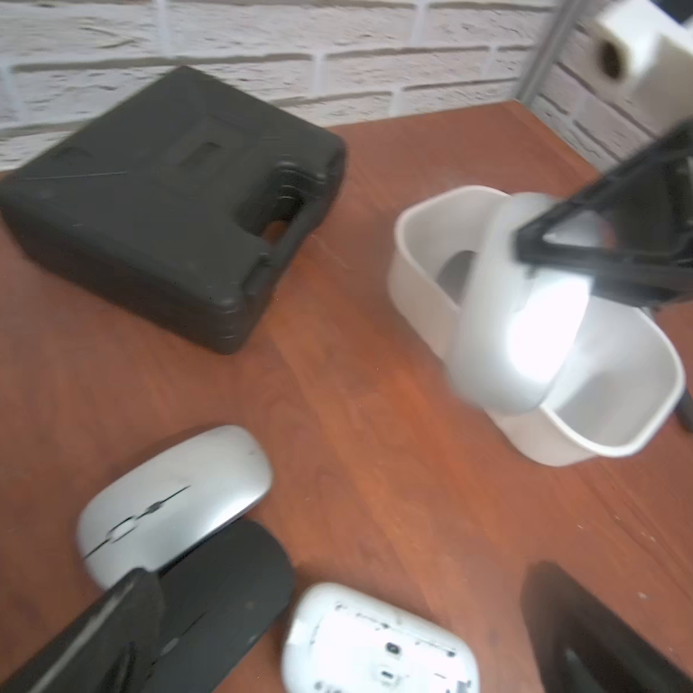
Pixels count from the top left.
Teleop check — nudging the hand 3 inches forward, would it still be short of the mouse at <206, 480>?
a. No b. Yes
b

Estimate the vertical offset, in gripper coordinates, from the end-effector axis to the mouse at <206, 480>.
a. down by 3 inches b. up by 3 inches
a

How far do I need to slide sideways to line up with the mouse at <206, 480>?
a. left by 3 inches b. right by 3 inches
a

